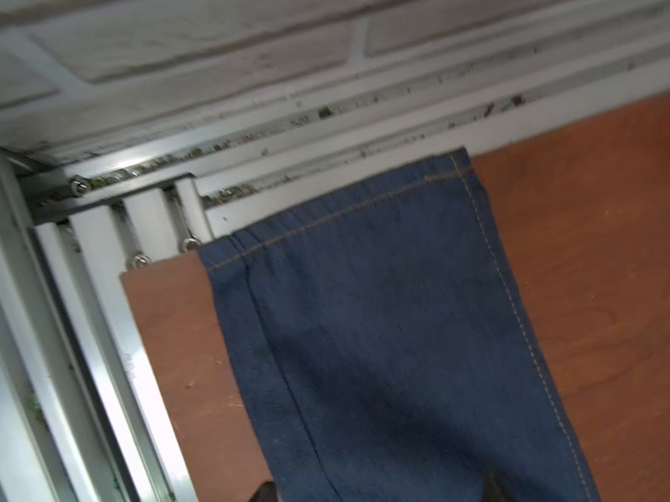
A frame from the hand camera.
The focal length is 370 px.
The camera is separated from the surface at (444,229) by 21.8 centimetres.
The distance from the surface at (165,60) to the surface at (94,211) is 9.5 centimetres.
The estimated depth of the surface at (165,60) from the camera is 19.3 centimetres.
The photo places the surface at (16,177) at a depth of 24.1 centimetres.
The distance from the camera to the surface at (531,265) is 21.7 centimetres.
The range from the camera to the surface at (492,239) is 21.8 centimetres.
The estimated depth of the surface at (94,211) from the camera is 23.4 centimetres.
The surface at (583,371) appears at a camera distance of 21.2 centimetres.
